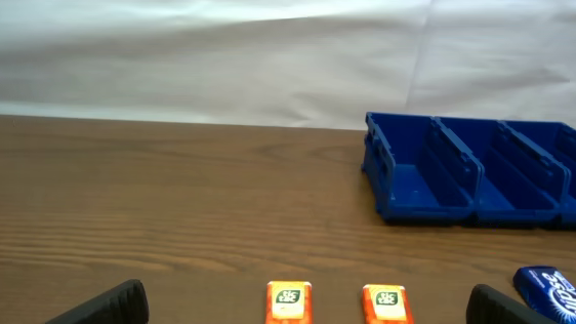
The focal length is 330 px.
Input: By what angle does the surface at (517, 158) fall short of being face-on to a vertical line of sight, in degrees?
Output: 89
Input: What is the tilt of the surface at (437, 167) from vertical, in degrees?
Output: 4
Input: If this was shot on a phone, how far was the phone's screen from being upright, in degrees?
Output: 30
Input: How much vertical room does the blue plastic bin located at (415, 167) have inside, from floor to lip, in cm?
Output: 7.9
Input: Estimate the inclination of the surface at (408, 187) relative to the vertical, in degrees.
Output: 88
